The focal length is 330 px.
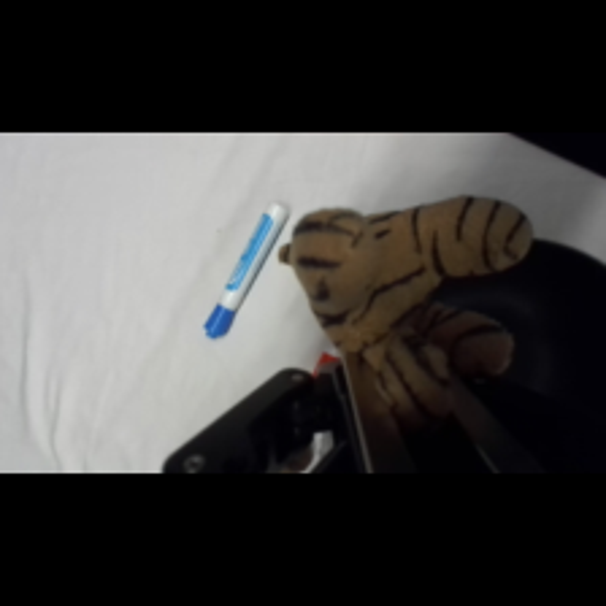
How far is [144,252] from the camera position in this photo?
0.983 feet

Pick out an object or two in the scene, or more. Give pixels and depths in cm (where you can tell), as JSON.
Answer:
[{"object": "blue pen", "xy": [247, 271], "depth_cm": 27.4}, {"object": "tiger", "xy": [393, 290]}, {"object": "worktop", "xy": [109, 271], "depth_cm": 30.4}, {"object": "dark bowl", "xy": [561, 325], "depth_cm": 23.8}]

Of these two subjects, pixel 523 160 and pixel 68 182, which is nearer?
pixel 523 160

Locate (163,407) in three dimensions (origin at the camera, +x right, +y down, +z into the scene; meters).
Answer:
(-0.126, 0.090, 0.292)

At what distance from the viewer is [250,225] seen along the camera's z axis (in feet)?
0.942

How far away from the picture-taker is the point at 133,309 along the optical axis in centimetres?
29.9

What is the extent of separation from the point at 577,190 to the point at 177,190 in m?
0.330

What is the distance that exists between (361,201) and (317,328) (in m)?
0.113

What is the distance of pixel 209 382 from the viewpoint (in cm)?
28.8

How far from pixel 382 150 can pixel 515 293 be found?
0.155 meters

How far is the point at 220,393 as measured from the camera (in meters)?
0.286

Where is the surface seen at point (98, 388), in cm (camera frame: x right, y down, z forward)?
(-18.9, 7.5, 30.2)

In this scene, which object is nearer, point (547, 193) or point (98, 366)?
point (547, 193)

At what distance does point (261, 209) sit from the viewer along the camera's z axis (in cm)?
28.6

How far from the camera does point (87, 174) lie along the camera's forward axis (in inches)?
12.15

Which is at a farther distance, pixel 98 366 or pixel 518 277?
pixel 98 366

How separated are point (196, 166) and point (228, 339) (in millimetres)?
159

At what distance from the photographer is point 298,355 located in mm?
278
